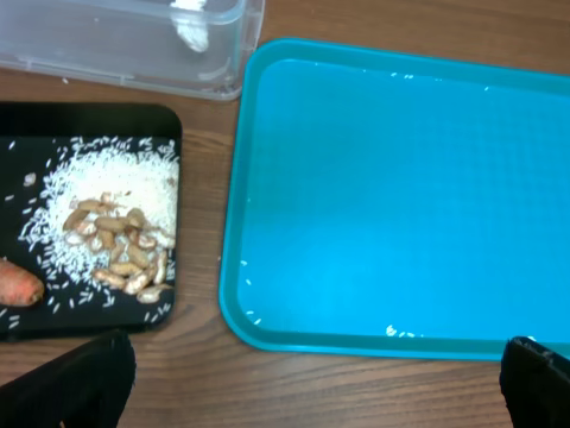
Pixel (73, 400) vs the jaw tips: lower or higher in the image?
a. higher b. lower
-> b.
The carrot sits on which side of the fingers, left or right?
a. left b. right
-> a.
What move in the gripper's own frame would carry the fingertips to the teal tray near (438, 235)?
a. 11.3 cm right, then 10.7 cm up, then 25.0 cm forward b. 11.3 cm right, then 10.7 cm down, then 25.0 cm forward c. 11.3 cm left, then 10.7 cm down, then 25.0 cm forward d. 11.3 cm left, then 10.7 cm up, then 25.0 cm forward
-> b.
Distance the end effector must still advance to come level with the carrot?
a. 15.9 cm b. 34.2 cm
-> a.
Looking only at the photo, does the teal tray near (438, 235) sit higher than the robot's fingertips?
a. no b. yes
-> b.
